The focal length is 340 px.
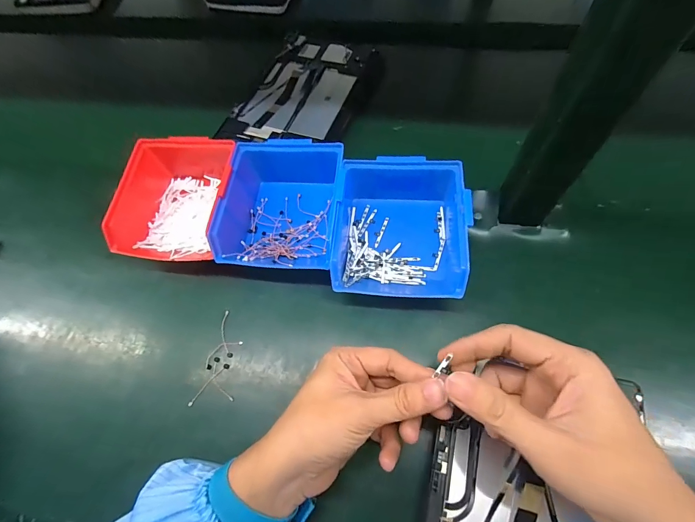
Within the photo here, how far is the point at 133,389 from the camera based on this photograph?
33.6 centimetres

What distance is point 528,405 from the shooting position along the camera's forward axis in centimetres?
23.7

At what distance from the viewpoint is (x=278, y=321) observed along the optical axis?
0.349 meters

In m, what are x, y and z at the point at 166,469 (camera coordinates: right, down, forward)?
(-0.140, 0.161, 0.262)

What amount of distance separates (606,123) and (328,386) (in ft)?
0.900

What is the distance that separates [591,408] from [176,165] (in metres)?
0.487

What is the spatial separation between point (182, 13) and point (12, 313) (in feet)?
3.089

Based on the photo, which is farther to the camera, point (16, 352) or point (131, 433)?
point (16, 352)

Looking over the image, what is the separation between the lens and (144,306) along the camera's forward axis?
0.372 m

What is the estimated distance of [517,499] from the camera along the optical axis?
0.807ft

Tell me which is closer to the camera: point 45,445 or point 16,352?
point 45,445

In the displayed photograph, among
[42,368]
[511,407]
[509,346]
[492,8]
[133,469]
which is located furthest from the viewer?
[492,8]

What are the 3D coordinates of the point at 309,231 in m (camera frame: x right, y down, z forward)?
(-0.043, -0.034, 0.386)

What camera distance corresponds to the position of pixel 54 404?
340mm

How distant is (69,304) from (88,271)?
0.041 metres

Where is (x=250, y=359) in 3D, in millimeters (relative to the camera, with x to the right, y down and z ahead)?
(-97, 98, 339)

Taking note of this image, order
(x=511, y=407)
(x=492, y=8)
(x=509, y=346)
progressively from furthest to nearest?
(x=492, y=8) > (x=509, y=346) > (x=511, y=407)

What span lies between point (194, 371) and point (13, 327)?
0.232 metres

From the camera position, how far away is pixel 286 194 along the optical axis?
414 mm

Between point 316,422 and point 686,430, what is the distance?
308 mm

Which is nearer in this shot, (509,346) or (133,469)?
(509,346)

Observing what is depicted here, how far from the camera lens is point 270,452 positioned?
22.4 centimetres

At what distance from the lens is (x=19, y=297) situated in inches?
15.80
